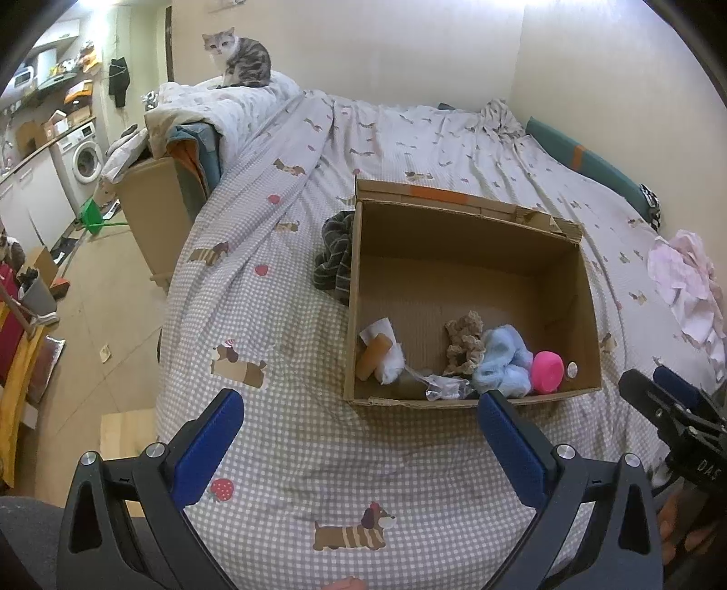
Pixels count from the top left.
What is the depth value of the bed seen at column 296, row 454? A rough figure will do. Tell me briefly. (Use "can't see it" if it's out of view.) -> Estimated at 9 in.
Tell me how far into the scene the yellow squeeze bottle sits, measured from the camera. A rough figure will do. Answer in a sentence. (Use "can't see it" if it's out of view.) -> can't see it
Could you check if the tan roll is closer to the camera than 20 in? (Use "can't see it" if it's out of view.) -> yes
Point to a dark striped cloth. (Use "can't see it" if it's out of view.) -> column 336, row 259
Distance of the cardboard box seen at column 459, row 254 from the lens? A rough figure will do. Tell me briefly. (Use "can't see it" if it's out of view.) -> 13 in.
